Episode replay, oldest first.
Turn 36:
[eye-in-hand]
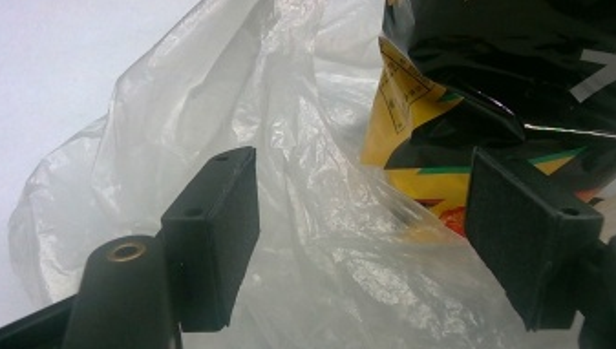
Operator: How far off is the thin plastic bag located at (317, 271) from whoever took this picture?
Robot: 15.5 centimetres or so.
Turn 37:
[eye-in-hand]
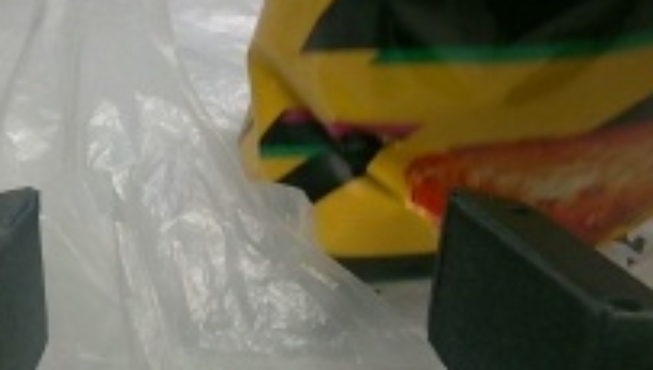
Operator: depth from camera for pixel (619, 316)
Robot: Looks like 7.8 centimetres.
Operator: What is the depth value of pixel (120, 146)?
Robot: Somewhere near 19.5 centimetres.
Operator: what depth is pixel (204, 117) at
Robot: Roughly 21.0 centimetres from the viewpoint.
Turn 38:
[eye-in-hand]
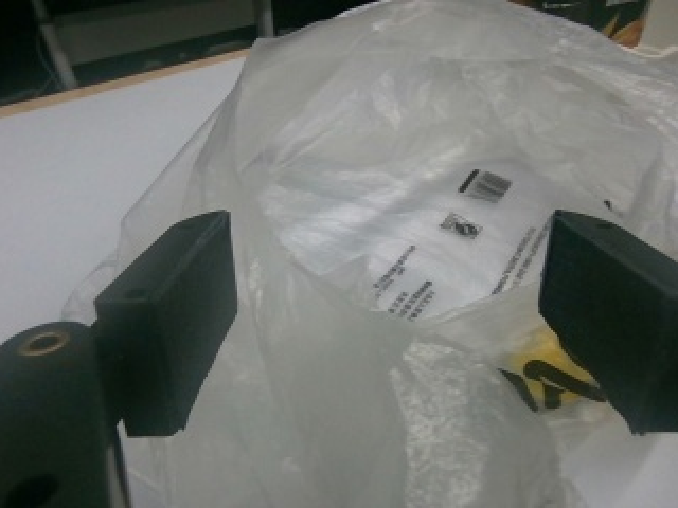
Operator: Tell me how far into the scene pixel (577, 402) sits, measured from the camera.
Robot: Looks like 16.6 centimetres.
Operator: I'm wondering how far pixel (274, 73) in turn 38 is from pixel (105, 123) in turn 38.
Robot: That's roughly 22.7 centimetres.
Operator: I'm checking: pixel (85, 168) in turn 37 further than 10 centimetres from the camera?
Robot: yes
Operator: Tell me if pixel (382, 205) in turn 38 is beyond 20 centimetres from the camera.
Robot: yes
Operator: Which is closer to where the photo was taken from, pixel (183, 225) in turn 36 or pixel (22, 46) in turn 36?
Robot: Pixel (183, 225) in turn 36, it seems.
